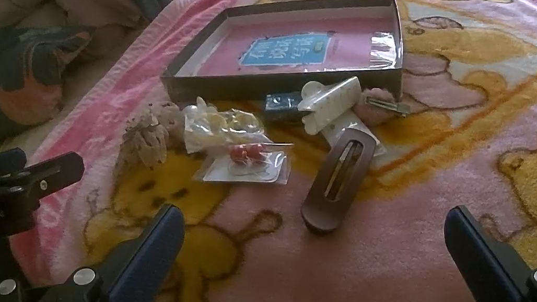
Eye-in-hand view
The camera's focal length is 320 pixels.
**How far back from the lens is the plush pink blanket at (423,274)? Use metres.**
That's 0.192 m.

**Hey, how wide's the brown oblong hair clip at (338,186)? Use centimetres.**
That'd be about 3.4 cm.

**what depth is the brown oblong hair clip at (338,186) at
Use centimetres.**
Estimated at 23.2 cm.

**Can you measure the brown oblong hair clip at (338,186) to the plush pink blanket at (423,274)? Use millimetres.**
I get 89 mm.

